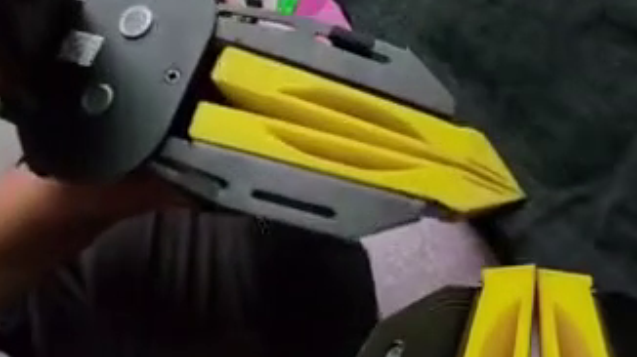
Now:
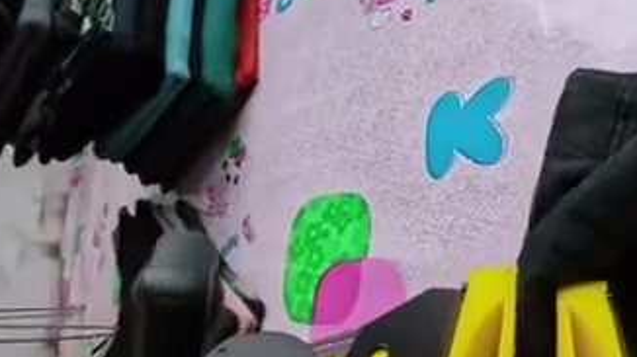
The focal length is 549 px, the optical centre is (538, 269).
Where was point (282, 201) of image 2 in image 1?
out of view
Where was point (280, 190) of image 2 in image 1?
out of view
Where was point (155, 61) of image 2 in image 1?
out of view
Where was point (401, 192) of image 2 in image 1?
out of view
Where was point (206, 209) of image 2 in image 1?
out of view
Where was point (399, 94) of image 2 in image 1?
out of view
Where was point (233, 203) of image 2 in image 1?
out of view
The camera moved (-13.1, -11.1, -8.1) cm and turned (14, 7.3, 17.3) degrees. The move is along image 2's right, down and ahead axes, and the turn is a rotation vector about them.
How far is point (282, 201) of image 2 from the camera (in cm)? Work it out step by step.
In image 1: out of view, so can't triangulate
Depth ~ 72.9 cm
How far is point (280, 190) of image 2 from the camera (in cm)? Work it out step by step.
In image 1: out of view, so can't triangulate
Depth ~ 73.9 cm
